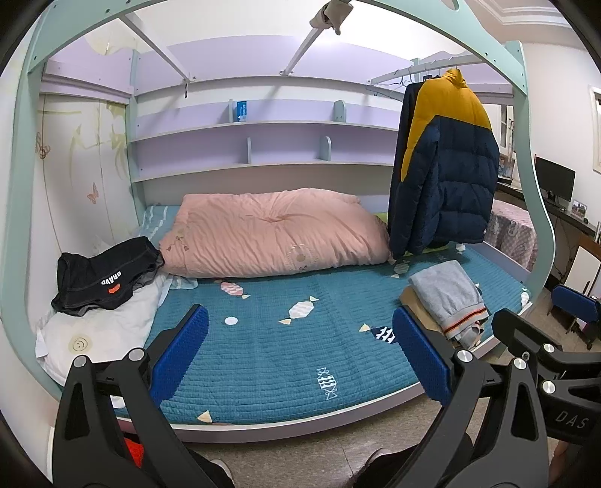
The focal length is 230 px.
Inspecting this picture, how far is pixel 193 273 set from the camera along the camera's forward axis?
2.681 feet

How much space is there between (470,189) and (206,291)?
1171mm

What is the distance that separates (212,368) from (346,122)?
4.325 feet

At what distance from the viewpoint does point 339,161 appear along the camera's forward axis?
1295 mm

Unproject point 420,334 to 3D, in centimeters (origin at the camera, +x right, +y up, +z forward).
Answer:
(5.3, -4.0, 8.6)

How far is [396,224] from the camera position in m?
0.825

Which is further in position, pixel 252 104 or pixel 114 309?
pixel 252 104

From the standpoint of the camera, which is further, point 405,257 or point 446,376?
point 405,257

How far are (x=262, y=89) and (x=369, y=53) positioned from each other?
30.60 inches

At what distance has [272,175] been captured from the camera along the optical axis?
132.8cm

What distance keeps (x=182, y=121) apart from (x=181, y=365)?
1.415m

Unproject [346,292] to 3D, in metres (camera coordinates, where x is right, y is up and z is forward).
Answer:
(0.172, -0.186, 0.835)

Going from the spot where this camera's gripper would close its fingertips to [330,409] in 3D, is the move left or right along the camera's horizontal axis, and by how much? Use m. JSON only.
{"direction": "right", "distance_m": 0.070}

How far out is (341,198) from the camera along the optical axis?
1173mm

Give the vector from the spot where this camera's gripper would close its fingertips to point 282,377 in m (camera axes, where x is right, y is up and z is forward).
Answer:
(-0.046, -0.306, 0.381)

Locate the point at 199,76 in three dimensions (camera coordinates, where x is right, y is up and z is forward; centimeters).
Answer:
(-58.3, 96.1, 97.8)

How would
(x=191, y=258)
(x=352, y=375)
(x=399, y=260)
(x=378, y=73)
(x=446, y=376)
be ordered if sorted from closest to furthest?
(x=446, y=376) < (x=352, y=375) < (x=191, y=258) < (x=399, y=260) < (x=378, y=73)

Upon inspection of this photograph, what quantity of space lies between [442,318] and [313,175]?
3.574 ft

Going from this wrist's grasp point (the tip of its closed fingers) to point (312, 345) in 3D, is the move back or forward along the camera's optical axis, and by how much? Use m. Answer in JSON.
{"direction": "forward", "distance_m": 0.483}

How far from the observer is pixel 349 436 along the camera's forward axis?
650mm

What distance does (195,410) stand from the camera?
0.392 metres

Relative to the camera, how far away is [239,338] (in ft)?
2.060

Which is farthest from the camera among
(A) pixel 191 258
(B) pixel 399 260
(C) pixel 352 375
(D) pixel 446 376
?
(B) pixel 399 260

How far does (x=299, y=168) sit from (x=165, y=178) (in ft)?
2.760

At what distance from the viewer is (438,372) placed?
0.067 m

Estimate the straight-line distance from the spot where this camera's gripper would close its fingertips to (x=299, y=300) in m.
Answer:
0.693

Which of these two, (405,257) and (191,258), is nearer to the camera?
(191,258)
